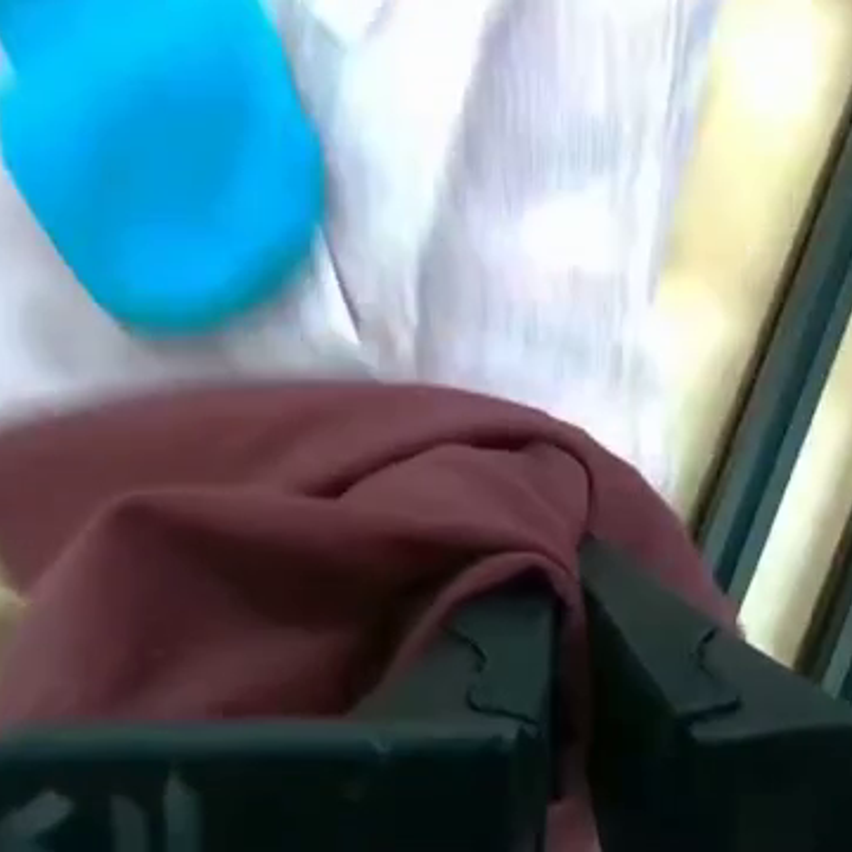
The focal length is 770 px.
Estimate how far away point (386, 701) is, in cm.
6.0
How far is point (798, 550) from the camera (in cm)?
26.3
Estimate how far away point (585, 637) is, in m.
0.08
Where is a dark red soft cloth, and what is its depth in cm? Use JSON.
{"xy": [242, 536], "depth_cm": 10.1}
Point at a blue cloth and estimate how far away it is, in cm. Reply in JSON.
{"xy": [157, 140], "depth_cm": 18.9}
